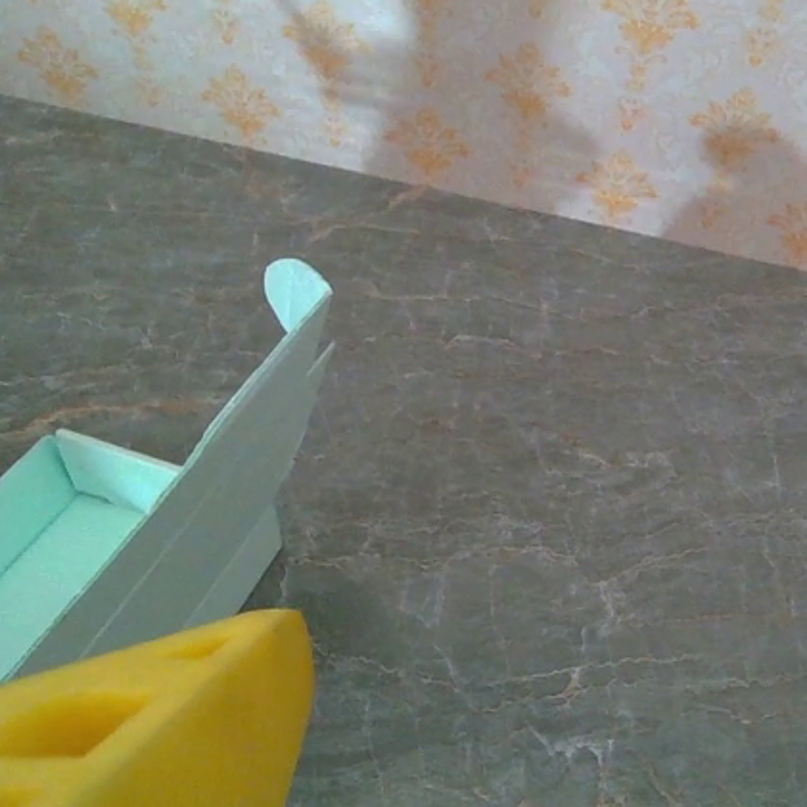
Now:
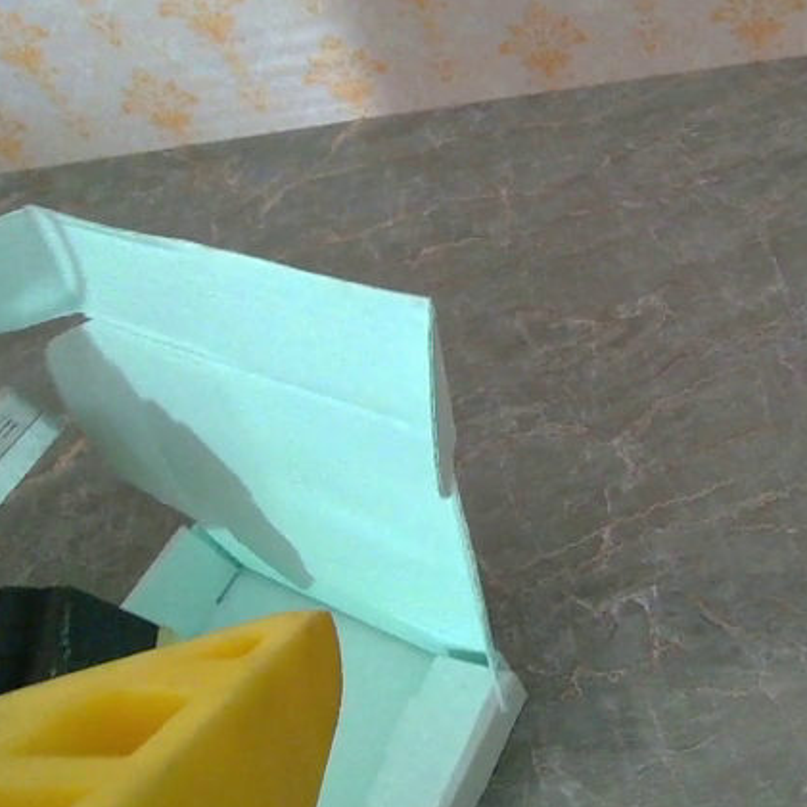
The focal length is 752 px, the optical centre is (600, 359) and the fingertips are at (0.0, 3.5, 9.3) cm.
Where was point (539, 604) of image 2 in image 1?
[498, 727]
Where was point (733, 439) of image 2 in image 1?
[708, 616]
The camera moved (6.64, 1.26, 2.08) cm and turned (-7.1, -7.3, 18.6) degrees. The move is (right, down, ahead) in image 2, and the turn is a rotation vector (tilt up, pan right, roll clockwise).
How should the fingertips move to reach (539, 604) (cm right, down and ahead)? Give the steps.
Same point in image 1: (498, 727)
Lens distortion: small
Corrected for the turn = (498, 727) rotated by (7.1, 7.3, -18.6) degrees = (697, 616)
Shift in x = 697 - 539 = 158 px
Pixels from centre = 697 - 600 = 97 px
Depth = (focal length * move right - pixels from centre * move ahead) / shift = (752 * 6.64 - 97 * 2.08) / 158 = (4993.28 - 201.76) / 158 = 4791.52 / 158 = 30.3 cm
Right of the camera = (x - centre x) * depth / focal length = (539 - 600) * 30.3 / 752 = -2.5 cm
Down from the camera = (y - centre y) * depth / focal length = (604 - 359) * 30.3 / 752 = 9.9 cm
From the fingertips = (right, down, depth) - fingertips = (-2.5, 9.9, 30.3) - (0.0, 3.5, 9.3) = (-2.5, 6.4, 21.0) cm
Between the fingers? no
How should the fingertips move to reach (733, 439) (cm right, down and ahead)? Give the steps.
Same point in image 1: (708, 616)
Lens distortion: small
Corrected for the turn = (708, 616) rotated by (7.1, 7.3, -18.6) degrees = (864, 461)
Shift in x = 864 - 733 = 131 px
Pixels from centre = 864 - 600 = 264 px
Depth = (focal length * move right - pixels from centre * move ahead) / shift = (752 * 6.64 - 264 * 2.08) / 131 = (4993.28 - 549.12) / 131 = 4444.16 / 131 = 33.9 cm
Right of the camera = (x - centre x) * depth / focal length = (733 - 600) * 33.9 / 752 = 6.0 cm
Down from the camera = (y - centre y) * depth / focal length = (439 - 359) * 33.9 / 752 = 3.6 cm
From the fingertips = (right, down, depth) - fingertips = (6.0, 3.6, 33.9) - (0.0, 3.5, 9.3) = (6.0, 0.1, 24.6) cm
Between the fingers? no
